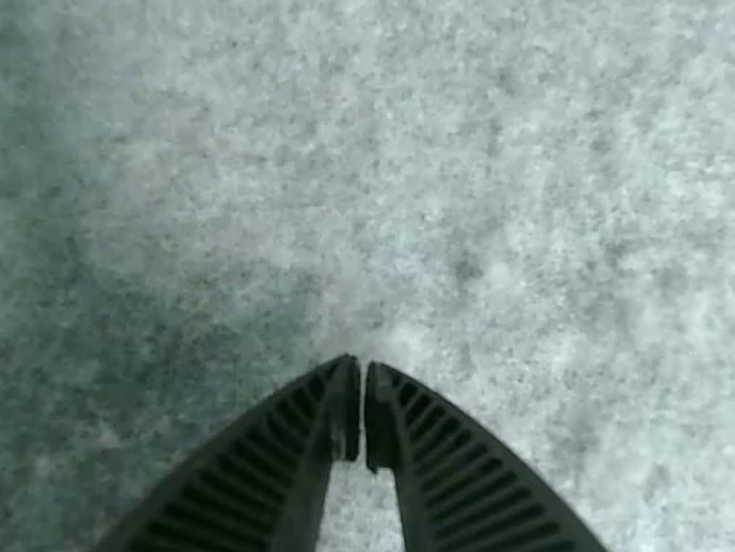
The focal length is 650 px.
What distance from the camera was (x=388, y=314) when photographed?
14.5cm

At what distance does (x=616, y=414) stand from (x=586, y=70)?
8.0cm

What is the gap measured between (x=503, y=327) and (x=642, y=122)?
0.194ft

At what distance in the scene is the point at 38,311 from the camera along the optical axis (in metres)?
0.143

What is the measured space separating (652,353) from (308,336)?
78 millimetres

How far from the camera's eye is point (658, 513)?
0.143 m

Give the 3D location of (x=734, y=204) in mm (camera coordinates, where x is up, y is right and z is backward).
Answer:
(17, 86, -149)

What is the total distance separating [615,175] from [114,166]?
0.368 feet

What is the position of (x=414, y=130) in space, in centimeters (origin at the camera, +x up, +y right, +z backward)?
(3.4, 1.1, -14.9)

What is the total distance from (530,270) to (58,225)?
0.337 ft

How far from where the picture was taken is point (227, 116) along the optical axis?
0.149 metres

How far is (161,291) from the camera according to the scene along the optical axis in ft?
0.474

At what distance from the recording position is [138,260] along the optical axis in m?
0.145

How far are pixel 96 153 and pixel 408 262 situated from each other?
7.1cm

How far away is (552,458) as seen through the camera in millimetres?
144

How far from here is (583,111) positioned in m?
0.150

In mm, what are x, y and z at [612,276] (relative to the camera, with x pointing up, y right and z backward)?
(0, 56, -147)

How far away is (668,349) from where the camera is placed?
146 millimetres
